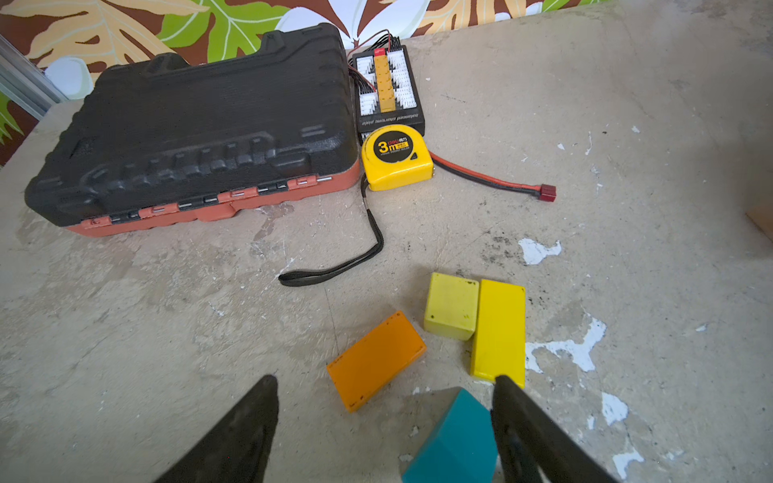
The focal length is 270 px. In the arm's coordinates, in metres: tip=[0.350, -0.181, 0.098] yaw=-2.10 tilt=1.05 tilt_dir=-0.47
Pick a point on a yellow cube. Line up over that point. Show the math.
Yellow cube: at (452, 305)
Spot straight below the gripper: (396, 409)
Gap right in the image ≈ 0.038 m
Gap up in the image ≈ 0.049 m
Image right, in the arm's axes = (cos(yaw), sin(yaw)) = (cos(-2.10), sin(-2.10)) = (-0.505, -0.863)
Image up, in the arm's axes = (-sin(yaw), cos(yaw)) = (0.863, -0.505)
Move = gap right * image right + gap up * image up = 0.038 * (-0.505, -0.863) + 0.049 * (0.863, -0.505) = (0.023, -0.058) m
Target = tip + move = (0.350, -0.181) + (0.023, -0.058) = (0.373, -0.239) m
Length of the move = sqrt(0.023^2 + (-0.058)^2) = 0.062 m
Already lined up (within 0.02 m)? 0.062 >= 0.02, so no
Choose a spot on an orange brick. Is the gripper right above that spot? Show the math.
Orange brick: at (377, 361)
Spot straight below the gripper: (396, 409)
Gap right in the image ≈ -0.011 m
Gap up in the image ≈ 0.024 m
Image right, in the arm's axes = (cos(yaw), sin(yaw)) = (cos(-2.10), sin(-2.10)) = (-0.505, -0.863)
Image up, in the arm's axes = (-sin(yaw), cos(yaw)) = (0.863, -0.505)
Move = gap right * image right + gap up * image up = -0.011 * (-0.505, -0.863) + 0.024 * (0.863, -0.505) = (0.026, -0.003) m
Target = tip + move = (0.350, -0.181) + (0.026, -0.003) = (0.376, -0.184) m
Length of the move = sqrt(0.026^2 + (-0.003)^2) = 0.026 m
Lined up (within 0.02 m)? 0.026 >= 0.02, so no
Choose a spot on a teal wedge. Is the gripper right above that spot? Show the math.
Teal wedge: at (456, 439)
Spot straight below the gripper: (396, 409)
Gap right in the image ≈ 0.031 m
Gap up in the image ≈ -0.013 m
Image right, in the arm's axes = (cos(yaw), sin(yaw)) = (cos(-2.10), sin(-2.10)) = (-0.505, -0.863)
Image up, in the arm's axes = (-sin(yaw), cos(yaw)) = (0.863, -0.505)
Move = gap right * image right + gap up * image up = 0.031 * (-0.505, -0.863) + (-0.013) * (0.863, -0.505) = (-0.027, -0.020) m
Target = tip + move = (0.350, -0.181) + (-0.027, -0.020) = (0.323, -0.201) m
Length of the move = sqrt((-0.027)^2 + (-0.020)^2) = 0.034 m
Lined up (within 0.02 m)? 0.034 >= 0.02, so no
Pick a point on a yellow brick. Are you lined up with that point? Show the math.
Yellow brick: at (499, 328)
Spot straight below the gripper: (396, 409)
Gap right in the image ≈ 0.066 m
Gap up in the image ≈ 0.039 m
Image right, in the arm's axes = (cos(yaw), sin(yaw)) = (cos(-2.10), sin(-2.10)) = (-0.505, -0.863)
Image up, in the arm's axes = (-sin(yaw), cos(yaw)) = (0.863, -0.505)
Move = gap right * image right + gap up * image up = 0.066 * (-0.505, -0.863) + 0.039 * (0.863, -0.505) = (0.000, -0.077) m
Target = tip + move = (0.350, -0.181) + (0.000, -0.077) = (0.350, -0.258) m
Length of the move = sqrt(0.000^2 + (-0.077)^2) = 0.077 m
Lined up (within 0.02 m)? 0.077 >= 0.02, so no
